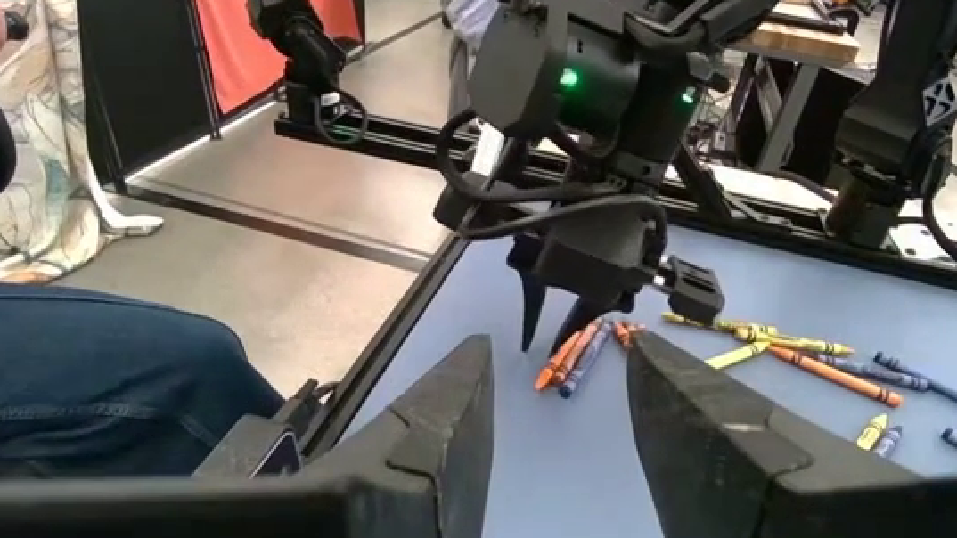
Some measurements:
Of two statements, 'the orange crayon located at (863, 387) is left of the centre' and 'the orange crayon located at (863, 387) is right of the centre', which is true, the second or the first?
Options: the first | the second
the second
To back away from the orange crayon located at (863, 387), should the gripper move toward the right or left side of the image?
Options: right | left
left
